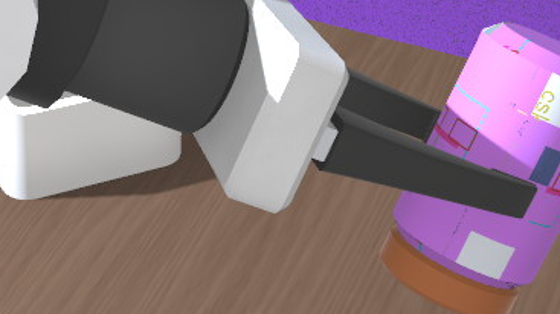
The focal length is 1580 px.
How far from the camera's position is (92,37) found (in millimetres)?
549

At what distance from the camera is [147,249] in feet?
2.898

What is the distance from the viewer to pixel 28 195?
0.909 m

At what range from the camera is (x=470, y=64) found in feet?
2.037

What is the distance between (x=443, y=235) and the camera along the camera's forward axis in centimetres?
61.5
